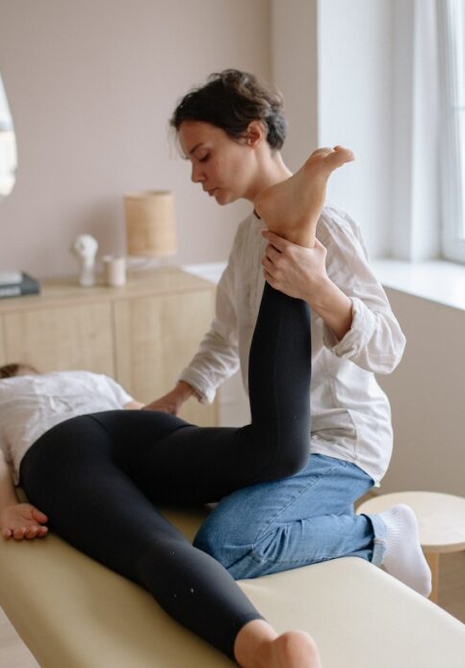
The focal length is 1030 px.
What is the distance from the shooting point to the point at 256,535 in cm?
172

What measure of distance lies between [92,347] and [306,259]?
1618 mm

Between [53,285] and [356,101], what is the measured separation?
119cm

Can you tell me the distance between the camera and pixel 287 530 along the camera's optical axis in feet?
5.74

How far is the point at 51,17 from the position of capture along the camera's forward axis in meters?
3.32

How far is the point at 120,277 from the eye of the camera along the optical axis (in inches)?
131

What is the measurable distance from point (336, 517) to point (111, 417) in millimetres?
492

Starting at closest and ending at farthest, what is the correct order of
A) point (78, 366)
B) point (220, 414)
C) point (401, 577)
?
1. point (401, 577)
2. point (78, 366)
3. point (220, 414)

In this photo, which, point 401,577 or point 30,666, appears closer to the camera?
point 401,577

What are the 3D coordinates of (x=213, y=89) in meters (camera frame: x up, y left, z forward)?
(0.48, 0.04, 2.00)

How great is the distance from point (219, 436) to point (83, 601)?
0.41 metres

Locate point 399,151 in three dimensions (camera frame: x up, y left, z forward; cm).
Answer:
(62, -57, 350)

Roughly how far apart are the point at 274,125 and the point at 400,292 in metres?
1.18

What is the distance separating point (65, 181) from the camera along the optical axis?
3.45 metres

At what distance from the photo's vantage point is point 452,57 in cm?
332

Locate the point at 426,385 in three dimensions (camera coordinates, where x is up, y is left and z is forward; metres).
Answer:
(-0.15, -0.57, 3.03)

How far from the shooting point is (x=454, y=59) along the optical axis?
3.32m

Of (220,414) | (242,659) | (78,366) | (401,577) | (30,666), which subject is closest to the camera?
(242,659)

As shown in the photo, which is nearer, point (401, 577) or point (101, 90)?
point (401, 577)

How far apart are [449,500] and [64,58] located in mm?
1945

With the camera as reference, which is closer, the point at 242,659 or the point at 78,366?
the point at 242,659

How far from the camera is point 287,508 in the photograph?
1.80 metres

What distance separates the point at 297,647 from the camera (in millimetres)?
1328
